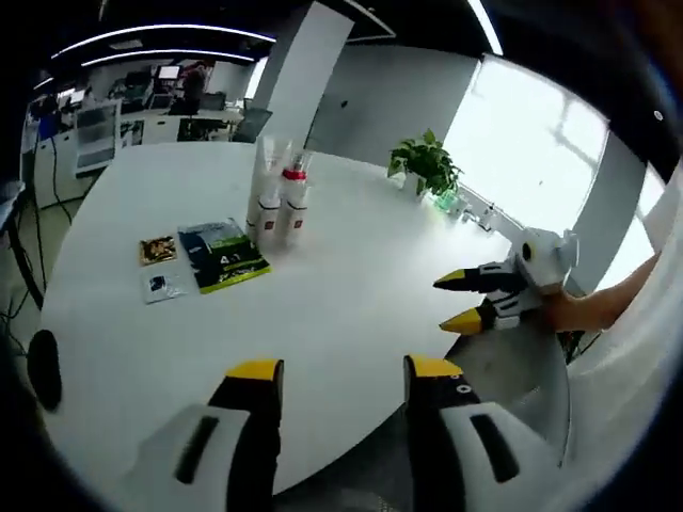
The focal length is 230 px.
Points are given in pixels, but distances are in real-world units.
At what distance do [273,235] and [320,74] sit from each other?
2959mm

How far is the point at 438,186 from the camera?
1.065 m

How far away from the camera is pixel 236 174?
582 mm

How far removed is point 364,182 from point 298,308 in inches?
32.38

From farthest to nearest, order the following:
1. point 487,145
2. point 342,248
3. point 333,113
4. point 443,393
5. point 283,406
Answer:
point 333,113, point 487,145, point 342,248, point 283,406, point 443,393

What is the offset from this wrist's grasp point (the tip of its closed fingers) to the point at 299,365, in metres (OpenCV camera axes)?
(-0.048, 0.070, 0.100)

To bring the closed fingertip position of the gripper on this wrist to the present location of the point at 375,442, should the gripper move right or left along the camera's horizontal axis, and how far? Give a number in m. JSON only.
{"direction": "right", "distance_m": 0.035}

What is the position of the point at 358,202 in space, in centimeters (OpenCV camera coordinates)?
(4.2, -17.8, 73.1)

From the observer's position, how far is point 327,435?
0.547 ft

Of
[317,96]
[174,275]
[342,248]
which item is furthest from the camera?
[317,96]

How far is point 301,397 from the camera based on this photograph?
0.637ft

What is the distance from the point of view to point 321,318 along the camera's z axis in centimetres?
29.2

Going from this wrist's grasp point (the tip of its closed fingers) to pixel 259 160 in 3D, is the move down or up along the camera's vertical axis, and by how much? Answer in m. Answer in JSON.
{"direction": "up", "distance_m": 0.188}

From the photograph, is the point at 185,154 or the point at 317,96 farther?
the point at 317,96

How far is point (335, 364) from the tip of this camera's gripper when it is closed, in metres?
0.140

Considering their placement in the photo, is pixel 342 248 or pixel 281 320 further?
pixel 342 248

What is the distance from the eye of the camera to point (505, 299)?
0.220 meters

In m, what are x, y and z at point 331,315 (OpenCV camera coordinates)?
(-0.019, 0.082, 0.303)

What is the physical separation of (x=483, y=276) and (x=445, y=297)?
201mm

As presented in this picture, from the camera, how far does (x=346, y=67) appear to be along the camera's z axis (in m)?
2.768

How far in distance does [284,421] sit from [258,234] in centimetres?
26.7

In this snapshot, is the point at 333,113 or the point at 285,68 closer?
the point at 285,68

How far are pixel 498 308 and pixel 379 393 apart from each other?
0.171m

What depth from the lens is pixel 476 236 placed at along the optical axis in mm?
1058

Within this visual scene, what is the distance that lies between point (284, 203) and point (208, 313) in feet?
0.655

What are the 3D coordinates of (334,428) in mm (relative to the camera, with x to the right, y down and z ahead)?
(-11, 172, 176)

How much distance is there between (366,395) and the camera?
8.61 inches
